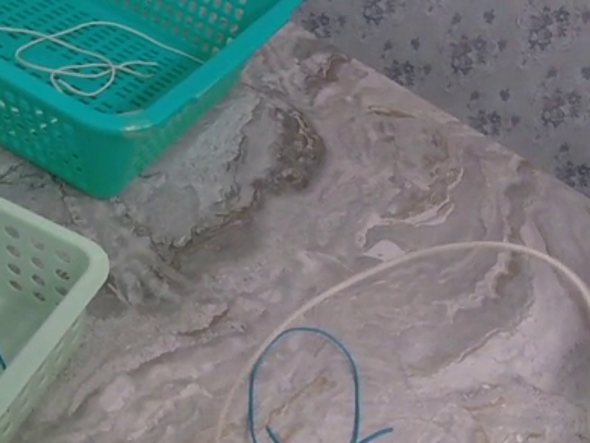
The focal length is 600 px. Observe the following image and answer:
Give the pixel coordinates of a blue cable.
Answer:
(252,411)

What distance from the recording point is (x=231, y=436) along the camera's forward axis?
34.1cm

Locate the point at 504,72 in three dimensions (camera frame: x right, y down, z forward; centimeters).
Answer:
(22.8, -16.2, 65.5)

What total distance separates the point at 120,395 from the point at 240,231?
0.154 m

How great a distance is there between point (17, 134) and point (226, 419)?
235 mm

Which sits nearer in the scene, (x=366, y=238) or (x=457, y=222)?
(x=366, y=238)

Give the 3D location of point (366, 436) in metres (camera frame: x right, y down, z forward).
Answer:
(0.045, 0.135, 0.364)

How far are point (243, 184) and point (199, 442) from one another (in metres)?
0.214

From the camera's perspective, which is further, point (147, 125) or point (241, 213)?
point (241, 213)

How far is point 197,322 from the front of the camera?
386 mm

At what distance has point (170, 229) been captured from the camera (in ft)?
1.413

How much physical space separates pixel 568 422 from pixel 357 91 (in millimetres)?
365

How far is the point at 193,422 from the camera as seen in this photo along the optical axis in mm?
341

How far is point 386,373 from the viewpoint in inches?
15.71

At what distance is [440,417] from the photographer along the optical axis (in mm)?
387

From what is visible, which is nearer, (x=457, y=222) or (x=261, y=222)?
(x=261, y=222)

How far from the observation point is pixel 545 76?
0.636 meters

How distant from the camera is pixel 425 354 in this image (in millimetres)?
419
